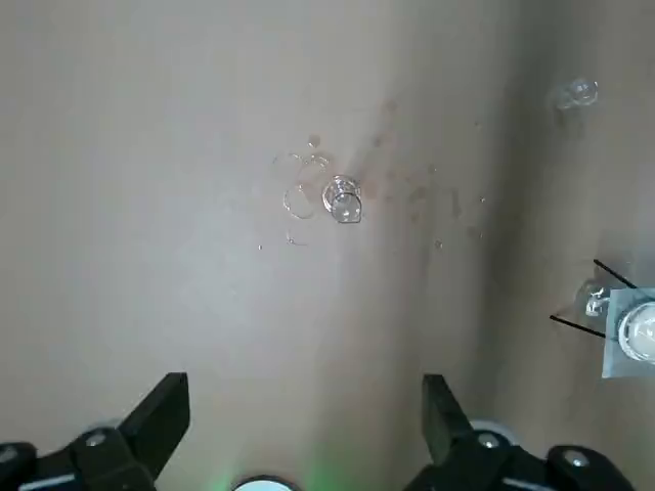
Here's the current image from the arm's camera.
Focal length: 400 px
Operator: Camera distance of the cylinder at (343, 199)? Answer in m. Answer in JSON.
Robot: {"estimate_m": 0.613}
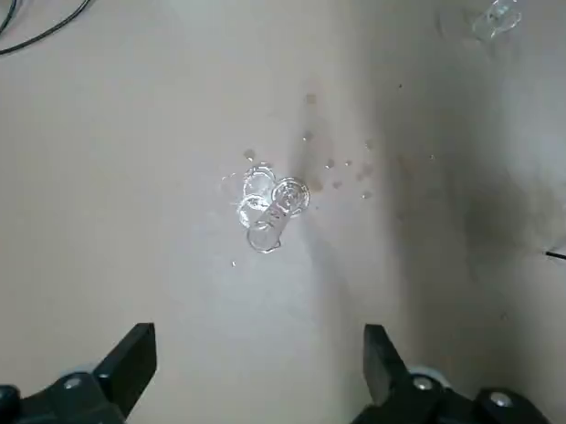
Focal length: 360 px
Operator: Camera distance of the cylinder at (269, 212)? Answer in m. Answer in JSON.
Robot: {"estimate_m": 0.572}
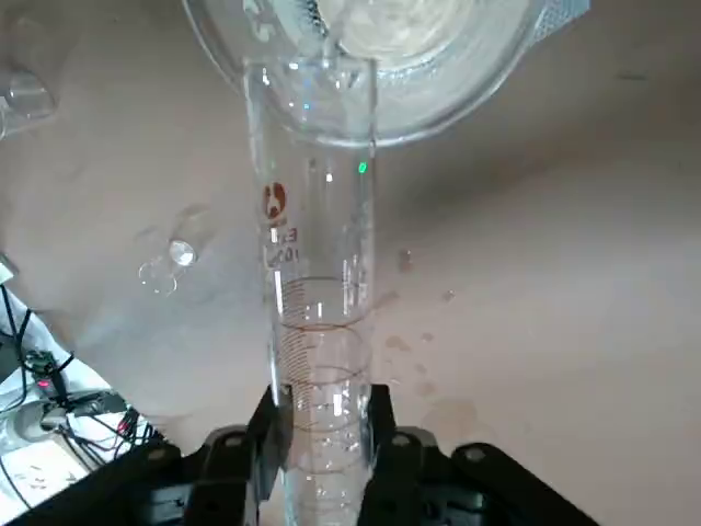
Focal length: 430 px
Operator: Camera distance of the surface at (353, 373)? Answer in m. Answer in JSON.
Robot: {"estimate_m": 0.116}
